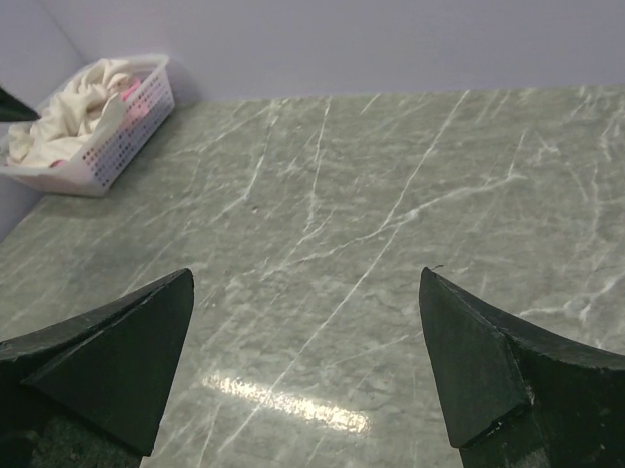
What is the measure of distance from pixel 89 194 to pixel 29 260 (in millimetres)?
150

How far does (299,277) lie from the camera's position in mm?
500

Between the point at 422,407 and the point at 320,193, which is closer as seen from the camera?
the point at 422,407

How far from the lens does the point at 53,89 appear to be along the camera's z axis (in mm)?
847

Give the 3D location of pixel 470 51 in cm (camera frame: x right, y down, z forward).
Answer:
(24.2, -28.0, 59.3)

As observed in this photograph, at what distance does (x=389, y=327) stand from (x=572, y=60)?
0.475 m

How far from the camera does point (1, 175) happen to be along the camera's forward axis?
76.8 cm

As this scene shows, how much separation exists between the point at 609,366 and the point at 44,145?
2.681 feet

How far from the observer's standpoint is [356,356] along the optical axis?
0.417 metres

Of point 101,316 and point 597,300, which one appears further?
point 597,300

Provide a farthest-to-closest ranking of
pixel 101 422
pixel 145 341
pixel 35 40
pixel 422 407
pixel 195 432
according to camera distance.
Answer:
pixel 35 40, pixel 195 432, pixel 422 407, pixel 145 341, pixel 101 422

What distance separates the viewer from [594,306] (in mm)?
380

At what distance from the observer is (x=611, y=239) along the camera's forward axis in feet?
1.367

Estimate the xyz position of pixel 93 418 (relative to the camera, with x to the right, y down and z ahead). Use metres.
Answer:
(-0.047, 0.040, 0.085)

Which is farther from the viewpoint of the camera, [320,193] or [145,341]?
[320,193]

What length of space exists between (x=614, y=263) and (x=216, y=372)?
445 mm

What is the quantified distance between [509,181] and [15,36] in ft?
3.085

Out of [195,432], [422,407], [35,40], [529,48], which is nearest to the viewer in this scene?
[422,407]

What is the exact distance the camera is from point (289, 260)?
1.708 feet

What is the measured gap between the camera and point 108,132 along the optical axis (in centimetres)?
68.9

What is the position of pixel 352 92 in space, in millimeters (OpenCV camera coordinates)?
(73, -261, 721)

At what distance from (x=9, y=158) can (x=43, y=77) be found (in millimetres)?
197

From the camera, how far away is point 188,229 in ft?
2.009
